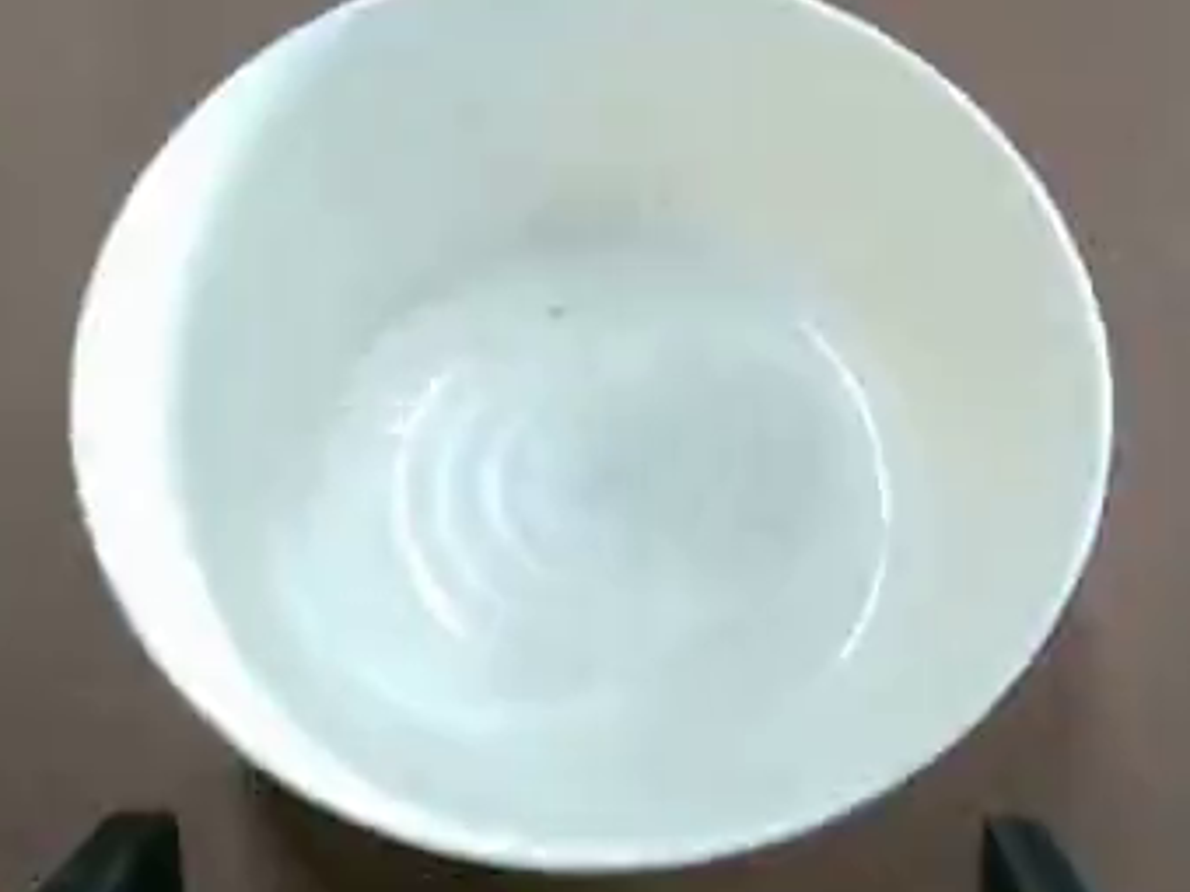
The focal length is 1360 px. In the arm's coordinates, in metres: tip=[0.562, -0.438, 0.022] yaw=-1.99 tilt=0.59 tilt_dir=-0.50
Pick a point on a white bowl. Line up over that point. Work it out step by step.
White bowl: pixel (582, 397)
Going straight down, the gripper lands at: (588, 837)
Offset right in the image: about -0.003 m
Offset up in the image: about 0.065 m
Image right, in the arm's axes = (cos(yaw), sin(yaw)) = (cos(-1.99), sin(-1.99)) = (-0.407, -0.913)
Image up, in the arm's axes = (-sin(yaw), cos(yaw)) = (0.913, -0.407)
Move = offset right * image right + offset up * image up = -0.003 * (-0.407, -0.913) + 0.065 * (0.913, -0.407) = (0.061, -0.024) m
New position = tip + move = (0.562, -0.438) + (0.061, -0.024) = (0.623, -0.462) m
Length of the move = sqrt(0.061^2 + (-0.024)^2) = 0.066 m
Lined up to begin with (within 0.02 m)? 0.066 >= 0.02, so no
